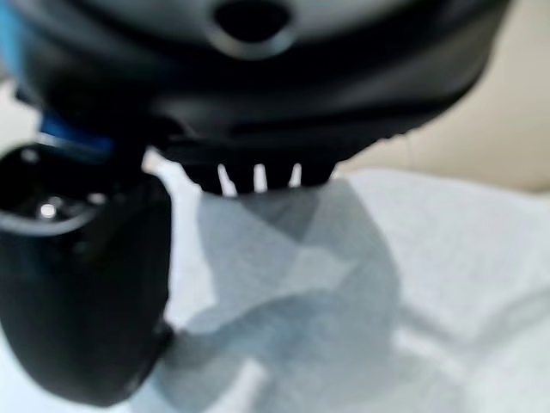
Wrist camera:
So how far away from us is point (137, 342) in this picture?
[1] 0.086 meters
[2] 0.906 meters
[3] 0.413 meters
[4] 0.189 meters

[1]

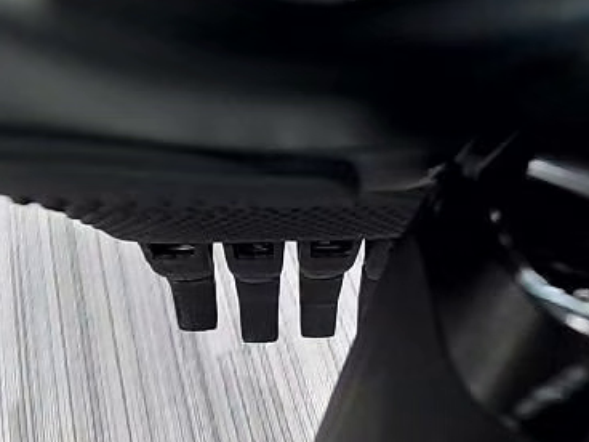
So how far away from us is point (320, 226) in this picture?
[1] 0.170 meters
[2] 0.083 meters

[2]

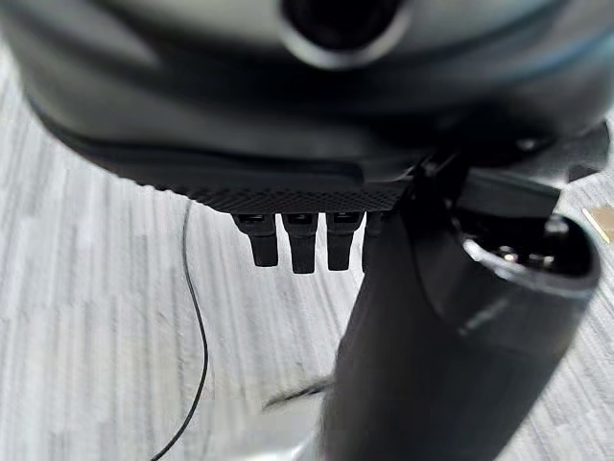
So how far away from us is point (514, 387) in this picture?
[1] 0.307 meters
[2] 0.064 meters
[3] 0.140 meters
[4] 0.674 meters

[2]

